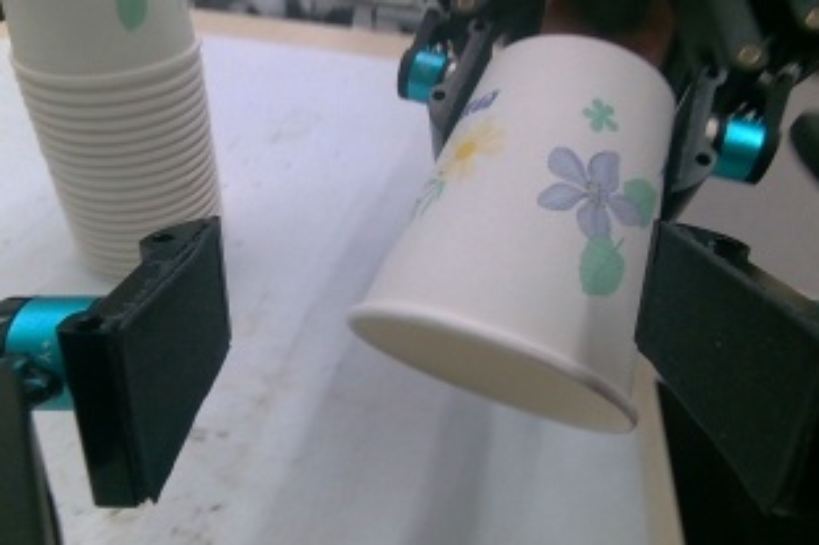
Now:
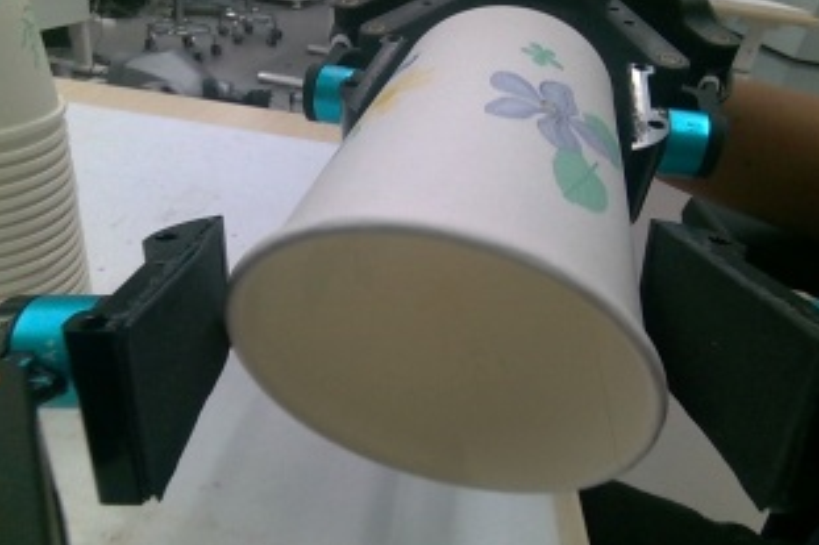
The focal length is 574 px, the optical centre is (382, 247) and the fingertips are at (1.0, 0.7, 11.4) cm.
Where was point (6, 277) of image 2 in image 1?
[158, 192]
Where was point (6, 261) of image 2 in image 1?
[158, 179]
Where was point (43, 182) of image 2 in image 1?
[186, 111]
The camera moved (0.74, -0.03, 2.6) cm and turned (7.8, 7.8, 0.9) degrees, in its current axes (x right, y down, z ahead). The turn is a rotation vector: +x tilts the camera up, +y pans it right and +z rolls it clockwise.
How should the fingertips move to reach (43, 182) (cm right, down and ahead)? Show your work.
Same point in image 1: (186, 111)
Lens distortion: small
Corrected for the turn = (186, 111) rotated by (-7.8, -7.8, -0.9) degrees = (98, 190)
Parallax in x = 98 - 43 = 55 px
Pixels from centre = 98 - 382 = -284 px
Depth = (focal length * move right - pixels from centre * move ahead) / parallax = (574 * 0.74 - (-284) * 2.6) / 55 = (424.76 - (-738.4)) / 55 = 1163.16 / 55 = 21.1 cm
Right of the camera = (x - centre x) * depth / focal length = (43 - 382) * 21.1 / 574 = -12.5 cm
Down from the camera = (y - centre y) * depth / focal length = (182 - 247) * 21.1 / 574 = -2.4 cm
Offset = (right, down, depth) - fingertips = (-12.5, -2.4, 21.1) - (1.0, 0.7, 11.4) = (-13.5, -3.1, 9.7) cm
Would closing now pinch that exact spot? no
